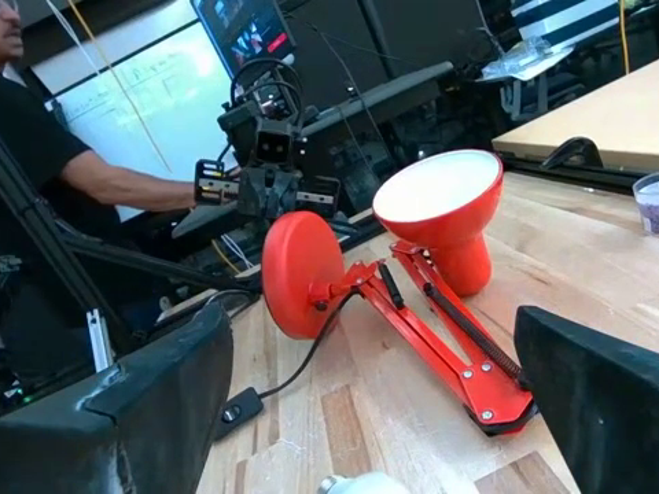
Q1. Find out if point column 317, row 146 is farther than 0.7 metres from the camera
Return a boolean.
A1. True

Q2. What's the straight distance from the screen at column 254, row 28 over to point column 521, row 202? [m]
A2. About 1.04 metres

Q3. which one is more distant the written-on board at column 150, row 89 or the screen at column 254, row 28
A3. The written-on board

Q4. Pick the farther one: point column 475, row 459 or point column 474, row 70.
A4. Point column 474, row 70

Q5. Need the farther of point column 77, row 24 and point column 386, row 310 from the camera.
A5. Point column 77, row 24

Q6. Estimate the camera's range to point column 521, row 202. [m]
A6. About 0.62 metres

